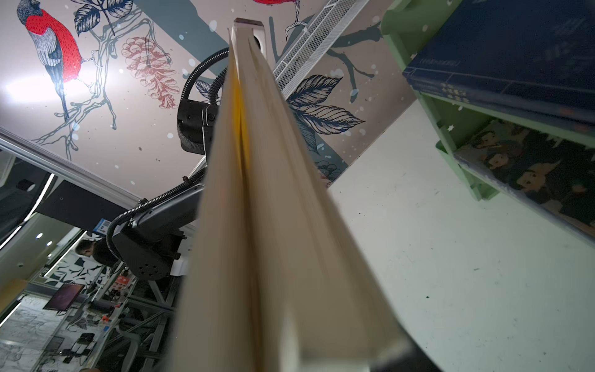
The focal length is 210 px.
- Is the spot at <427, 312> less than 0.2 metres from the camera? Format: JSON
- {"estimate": false}
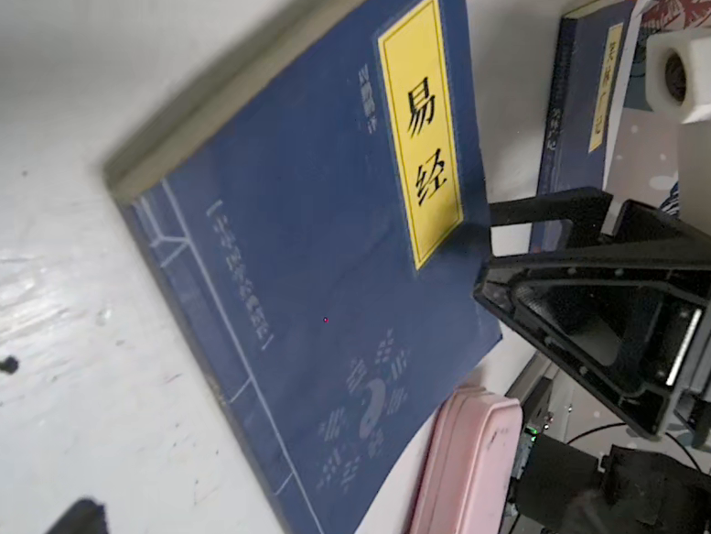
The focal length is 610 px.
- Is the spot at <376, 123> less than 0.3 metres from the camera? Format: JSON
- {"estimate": true}
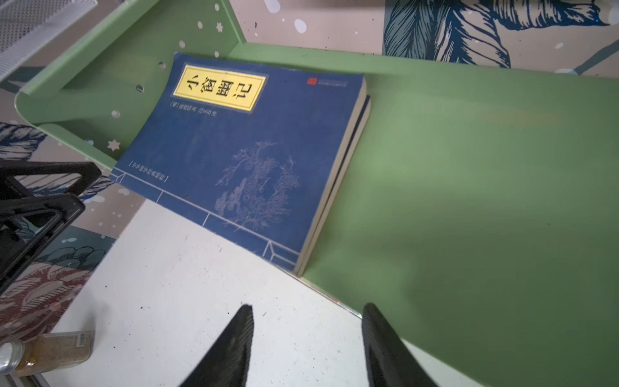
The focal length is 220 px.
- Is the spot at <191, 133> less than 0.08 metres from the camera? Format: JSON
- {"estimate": false}
